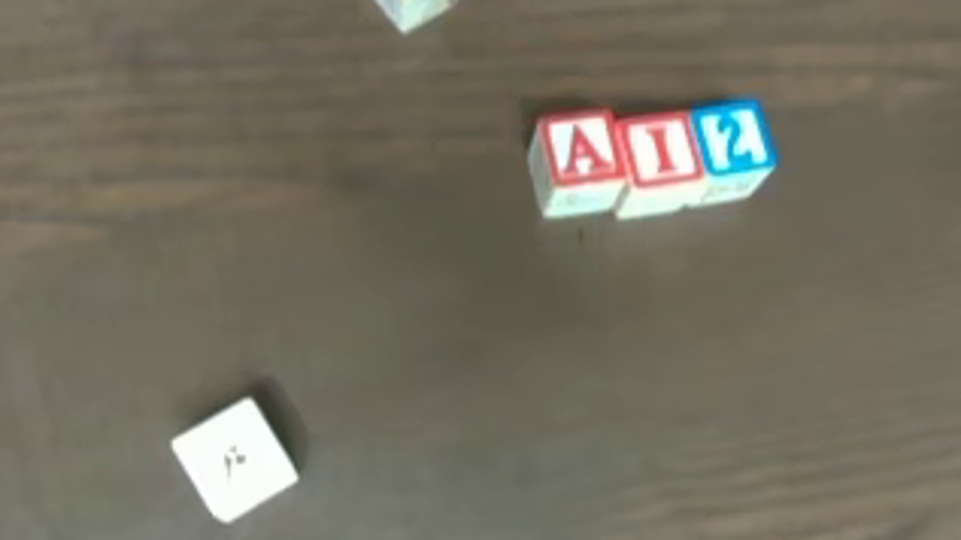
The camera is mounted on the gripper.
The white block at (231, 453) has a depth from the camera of 33.4 centimeters.
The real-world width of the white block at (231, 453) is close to 3.1 centimeters.
